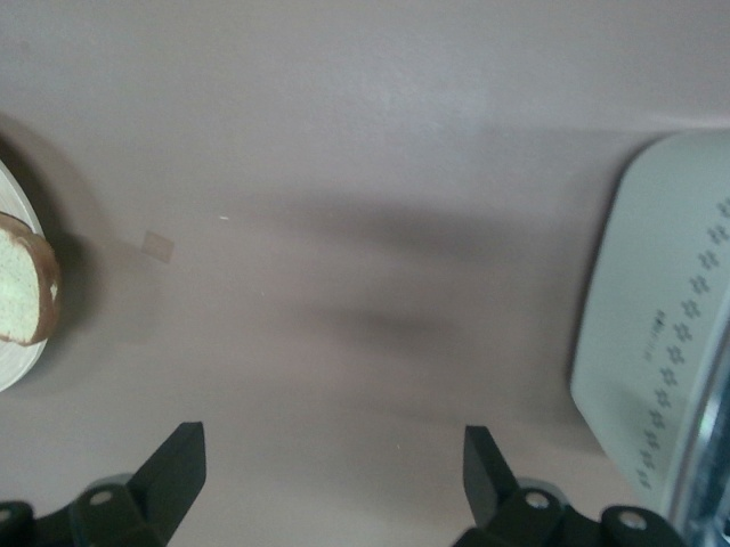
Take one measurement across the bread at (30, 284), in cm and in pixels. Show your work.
True size ≈ 10.1 cm
Edge pixels: (30, 229), (30, 344)
Apparent size = 344 - 229 = 115 px
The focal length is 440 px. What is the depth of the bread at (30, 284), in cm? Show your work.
Depth = focal length · true size / apparent size = 440 · 10.1 / 115 = 38.6 cm
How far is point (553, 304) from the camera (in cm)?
38.7
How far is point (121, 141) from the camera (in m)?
0.393
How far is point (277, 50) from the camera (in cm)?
35.9
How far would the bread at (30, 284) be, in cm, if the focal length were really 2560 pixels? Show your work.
Depth = focal length · true size / apparent size = 2560 · 10.1 / 115 = 224.8 cm
